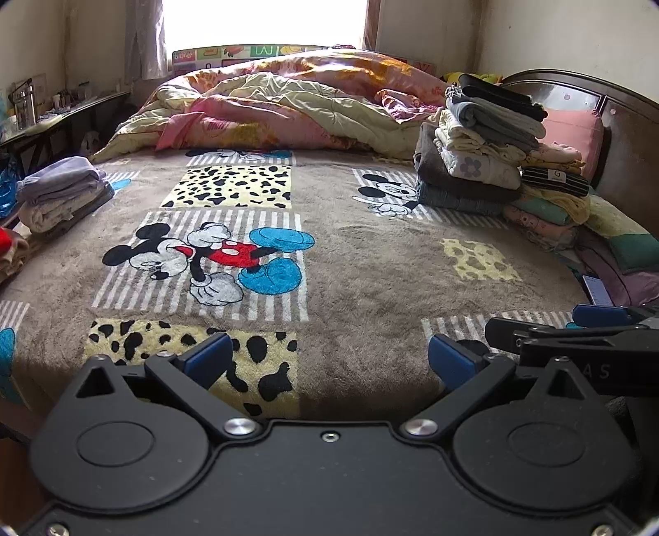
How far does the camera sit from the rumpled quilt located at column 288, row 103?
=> 36.7 inches
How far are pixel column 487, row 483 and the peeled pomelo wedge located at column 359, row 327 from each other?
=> can't see any peeled pomelo wedge
